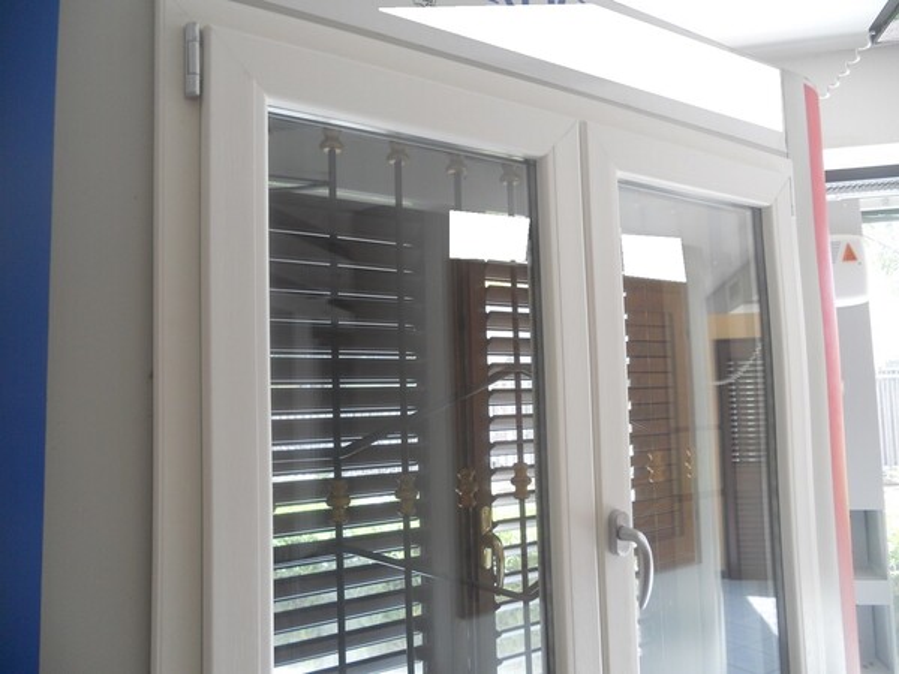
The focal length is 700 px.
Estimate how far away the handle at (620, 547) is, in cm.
112.7
